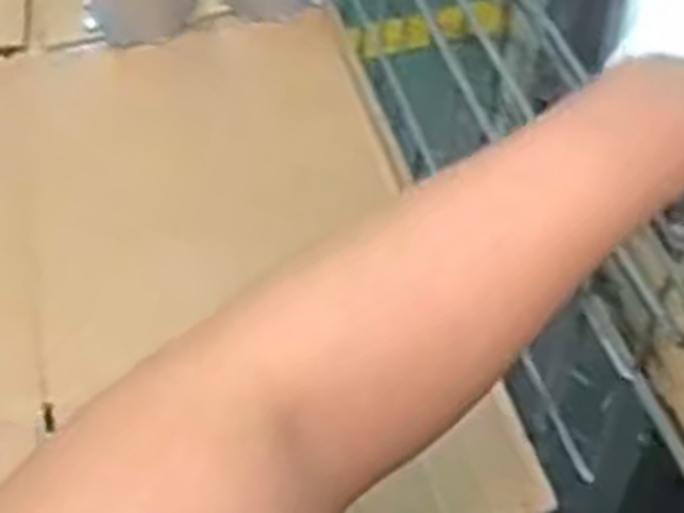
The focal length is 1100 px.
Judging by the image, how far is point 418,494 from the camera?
0.652m

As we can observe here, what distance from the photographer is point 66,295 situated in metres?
0.754

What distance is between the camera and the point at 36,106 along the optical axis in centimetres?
88.3

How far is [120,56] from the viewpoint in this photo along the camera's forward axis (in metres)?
0.908

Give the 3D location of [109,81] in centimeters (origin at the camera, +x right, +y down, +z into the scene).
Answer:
(-19.2, -14.3, 89.6)

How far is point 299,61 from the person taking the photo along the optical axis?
2.922 feet

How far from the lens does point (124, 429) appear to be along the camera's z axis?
0.286 m

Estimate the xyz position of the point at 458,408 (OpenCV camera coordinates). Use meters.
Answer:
(0.037, 0.049, 0.356)

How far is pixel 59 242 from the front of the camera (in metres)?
0.783

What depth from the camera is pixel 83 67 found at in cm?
91.2

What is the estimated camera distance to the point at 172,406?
29.4 centimetres
